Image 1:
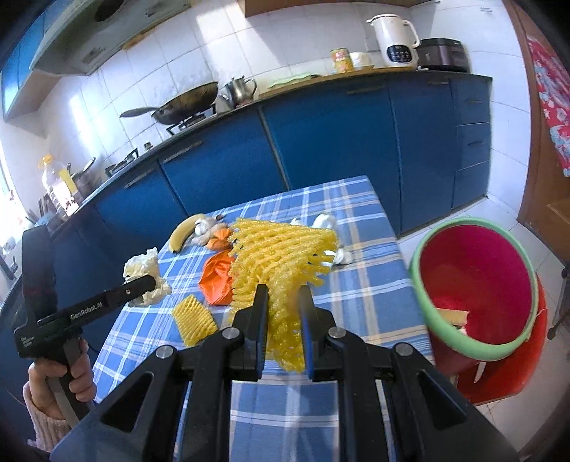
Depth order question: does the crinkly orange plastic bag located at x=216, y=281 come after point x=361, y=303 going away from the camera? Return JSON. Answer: {"value": true}
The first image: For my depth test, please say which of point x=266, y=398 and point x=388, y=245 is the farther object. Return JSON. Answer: {"value": "point x=388, y=245"}
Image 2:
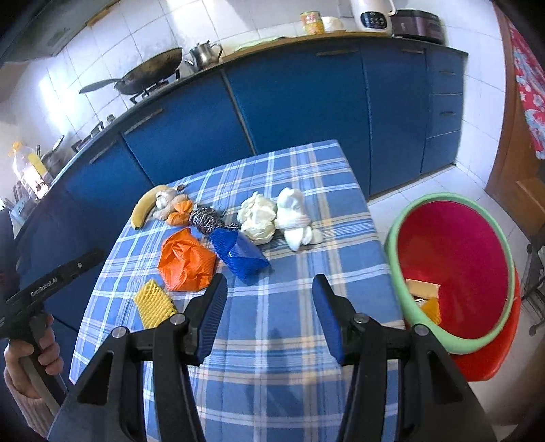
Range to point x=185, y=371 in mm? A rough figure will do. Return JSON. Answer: {"value_mm": 53}
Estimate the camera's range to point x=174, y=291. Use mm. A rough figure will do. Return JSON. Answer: {"value_mm": 269}
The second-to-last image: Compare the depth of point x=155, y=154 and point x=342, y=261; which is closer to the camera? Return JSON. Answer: {"value": "point x=342, y=261"}
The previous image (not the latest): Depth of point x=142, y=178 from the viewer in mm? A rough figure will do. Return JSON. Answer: {"value_mm": 645}
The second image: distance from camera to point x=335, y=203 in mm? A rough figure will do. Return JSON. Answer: {"value_mm": 294}
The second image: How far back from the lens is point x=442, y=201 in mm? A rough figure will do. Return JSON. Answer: {"value_mm": 258}
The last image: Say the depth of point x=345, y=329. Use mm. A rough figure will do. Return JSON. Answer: {"value_mm": 71}
